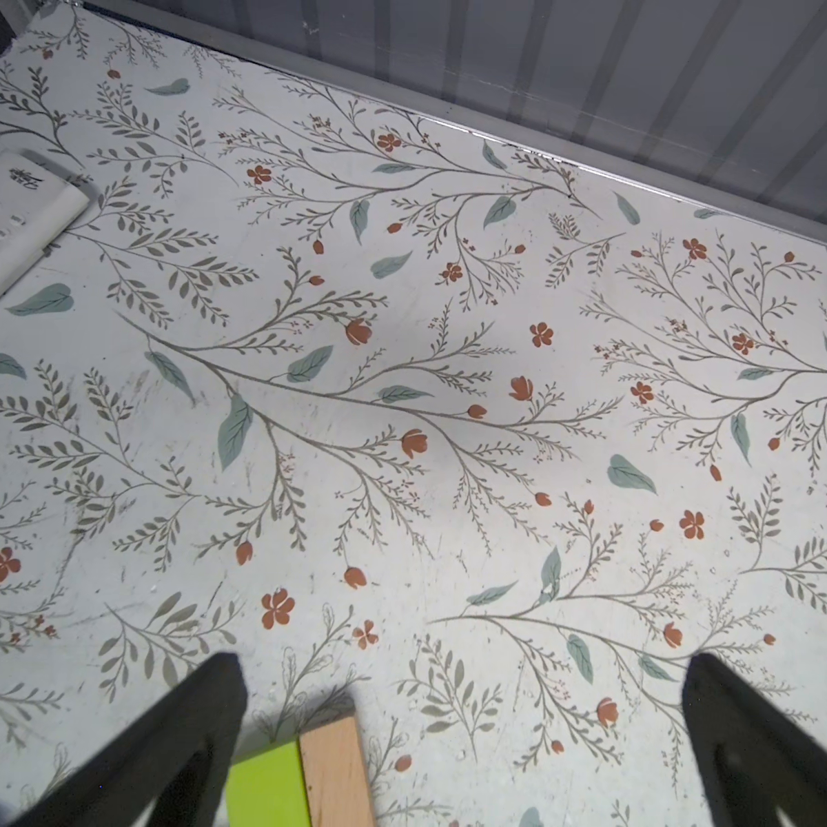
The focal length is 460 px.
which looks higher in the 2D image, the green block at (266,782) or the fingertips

The fingertips.

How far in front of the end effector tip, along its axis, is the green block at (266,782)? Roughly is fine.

About 5 centimetres.

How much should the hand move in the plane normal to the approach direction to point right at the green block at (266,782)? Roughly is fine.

Left: 8 centimetres and down: 13 centimetres.

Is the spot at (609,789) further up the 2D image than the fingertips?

No.

